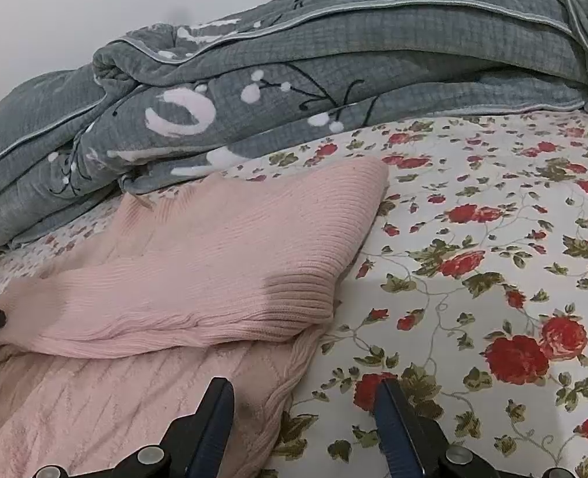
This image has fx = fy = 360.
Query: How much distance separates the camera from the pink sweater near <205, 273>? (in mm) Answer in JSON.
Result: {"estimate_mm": 186}
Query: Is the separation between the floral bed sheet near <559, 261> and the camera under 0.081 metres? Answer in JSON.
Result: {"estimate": false}
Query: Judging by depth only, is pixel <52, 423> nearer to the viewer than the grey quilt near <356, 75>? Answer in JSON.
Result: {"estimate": true}
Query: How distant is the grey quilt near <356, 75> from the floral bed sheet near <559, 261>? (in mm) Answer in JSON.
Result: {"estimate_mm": 272}
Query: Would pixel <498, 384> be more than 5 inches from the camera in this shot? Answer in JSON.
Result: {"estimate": false}
